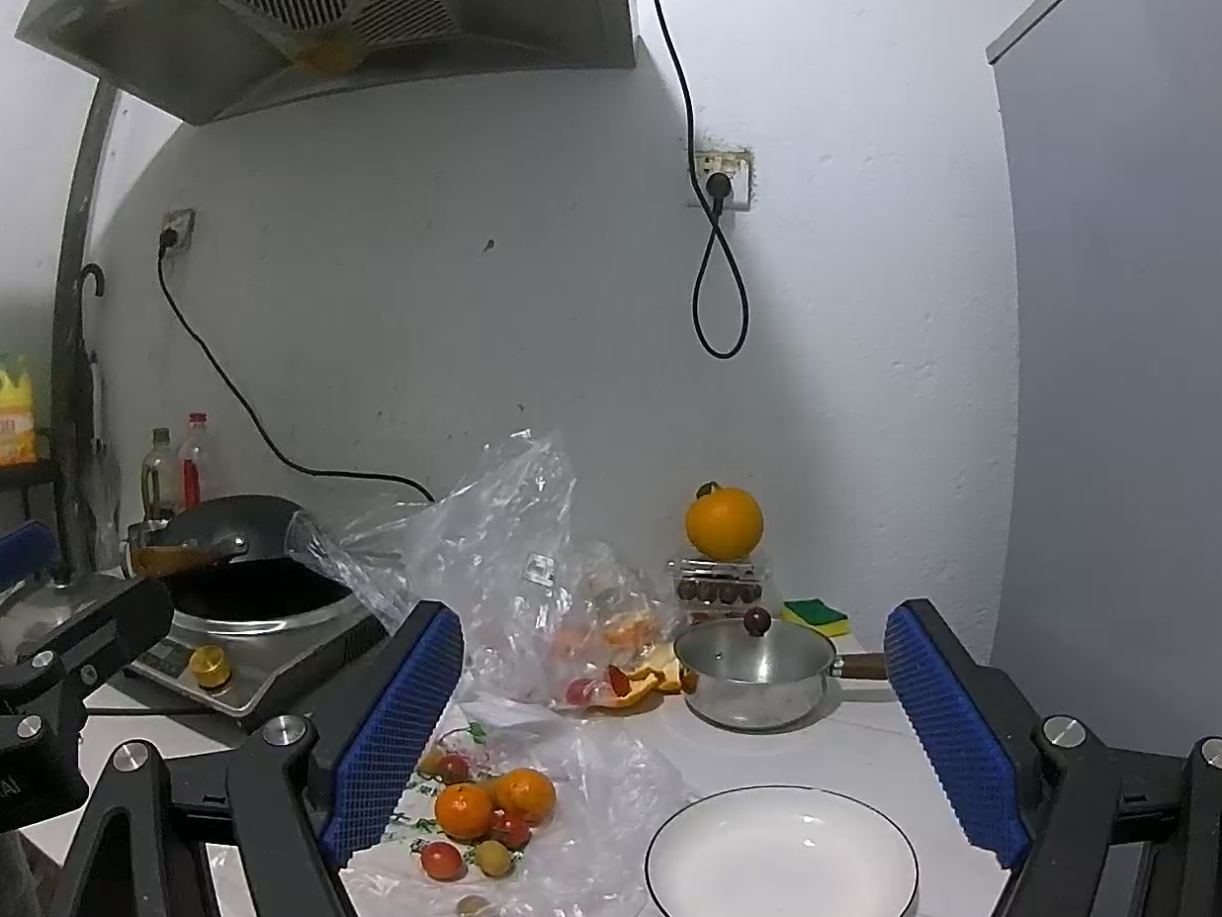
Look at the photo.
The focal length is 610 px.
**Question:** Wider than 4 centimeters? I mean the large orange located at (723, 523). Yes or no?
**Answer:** yes

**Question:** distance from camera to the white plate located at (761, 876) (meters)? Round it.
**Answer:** About 0.33 meters from the camera.

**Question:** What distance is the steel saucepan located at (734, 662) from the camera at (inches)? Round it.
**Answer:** Depth: 24 inches.

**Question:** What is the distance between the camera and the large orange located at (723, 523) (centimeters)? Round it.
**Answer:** I'd estimate 72 centimeters.

